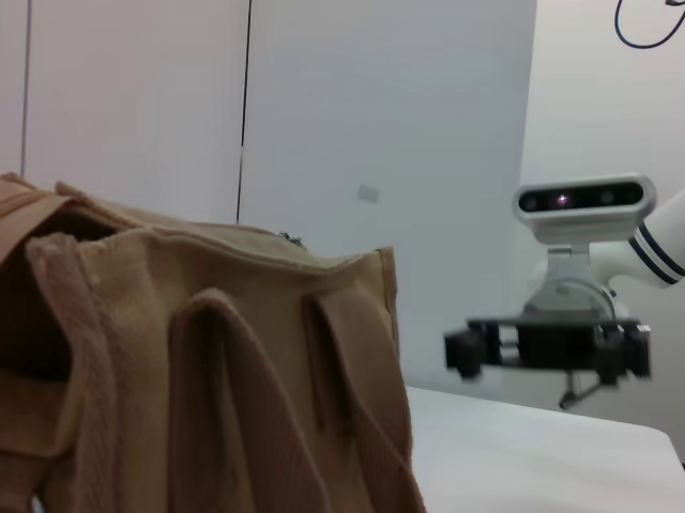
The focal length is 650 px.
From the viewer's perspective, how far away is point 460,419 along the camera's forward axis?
0.742m

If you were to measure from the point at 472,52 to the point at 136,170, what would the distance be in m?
0.450

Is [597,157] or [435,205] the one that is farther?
[597,157]

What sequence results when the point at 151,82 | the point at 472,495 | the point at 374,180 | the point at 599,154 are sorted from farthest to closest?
the point at 599,154
the point at 374,180
the point at 151,82
the point at 472,495

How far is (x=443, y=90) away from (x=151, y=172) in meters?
0.391

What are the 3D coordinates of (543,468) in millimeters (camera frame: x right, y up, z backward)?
(194, -196, -614)

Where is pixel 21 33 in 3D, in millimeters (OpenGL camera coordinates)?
(-270, 195, -567)

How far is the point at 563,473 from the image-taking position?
605mm

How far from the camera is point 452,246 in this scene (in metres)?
0.870

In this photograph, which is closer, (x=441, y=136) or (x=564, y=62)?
(x=441, y=136)

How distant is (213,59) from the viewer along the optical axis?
87.1cm

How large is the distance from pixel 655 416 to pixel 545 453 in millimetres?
1284

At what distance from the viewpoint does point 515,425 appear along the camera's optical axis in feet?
2.396

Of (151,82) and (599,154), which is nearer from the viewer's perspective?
(151,82)

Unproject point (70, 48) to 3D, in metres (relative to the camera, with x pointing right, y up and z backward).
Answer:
(-0.251, 0.200, -0.624)

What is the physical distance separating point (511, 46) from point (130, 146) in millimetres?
486

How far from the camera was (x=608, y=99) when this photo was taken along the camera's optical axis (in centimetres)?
173.0

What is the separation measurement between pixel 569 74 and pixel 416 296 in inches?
45.20

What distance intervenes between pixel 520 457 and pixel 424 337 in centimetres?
27.3

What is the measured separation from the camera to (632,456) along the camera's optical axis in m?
0.655

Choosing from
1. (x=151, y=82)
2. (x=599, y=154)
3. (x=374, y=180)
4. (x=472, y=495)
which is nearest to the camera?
(x=472, y=495)

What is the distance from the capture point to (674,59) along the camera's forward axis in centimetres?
167.2

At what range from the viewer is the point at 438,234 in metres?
0.876
